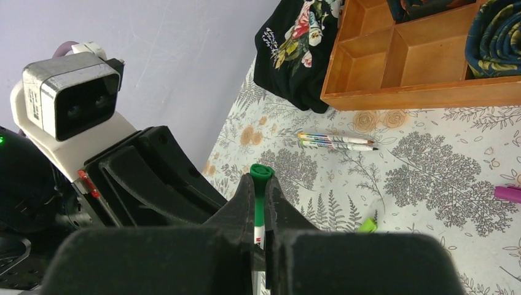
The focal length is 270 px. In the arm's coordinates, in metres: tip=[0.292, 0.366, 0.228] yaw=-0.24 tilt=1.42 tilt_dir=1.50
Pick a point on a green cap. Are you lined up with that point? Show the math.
Green cap: at (261, 172)
Going straight down, the gripper lands at: (421, 228)
Gap right in the image ≈ 0.008 m, after correcting for the viewing angle (in raw pixels, the point is left of the landing spot)
Gap up in the image ≈ 0.002 m
Image right, in the arm's axes = (cos(yaw), sin(yaw)) = (cos(-0.24), sin(-0.24)) = (0.971, -0.238)
Image up, in the arm's axes = (-sin(yaw), cos(yaw)) = (0.238, 0.971)
Move = gap right × image right + gap up × image up = 0.008 × (0.971, -0.238) + 0.002 × (0.238, 0.971) = (0.008, 0.000) m
New position = tip + move = (0.292, 0.366) + (0.008, 0.000) = (0.300, 0.366) m
Distance to move = √(0.008² + 0.000²) = 0.008 m
Lined up (within 0.02 m)? 0.008 < 0.02, so yes
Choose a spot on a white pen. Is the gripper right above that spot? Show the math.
White pen: at (362, 147)
Going straight down, the gripper lands at: (421, 228)
Gap right in the image ≈ -0.043 m
Gap up in the image ≈ 0.110 m
Image right, in the arm's axes = (cos(yaw), sin(yaw)) = (cos(-0.24), sin(-0.24)) = (0.971, -0.238)
Image up, in the arm's axes = (-sin(yaw), cos(yaw)) = (0.238, 0.971)
Move = gap right × image right + gap up × image up = -0.043 × (0.971, -0.238) + 0.110 × (0.238, 0.971) = (-0.016, 0.117) m
New position = tip + move = (0.292, 0.366) + (-0.016, 0.117) = (0.276, 0.483) m
Distance to move = √((-0.016)² + 0.117²) = 0.118 m
Lined up (within 0.02 m)? 0.118 ≥ 0.02, so no
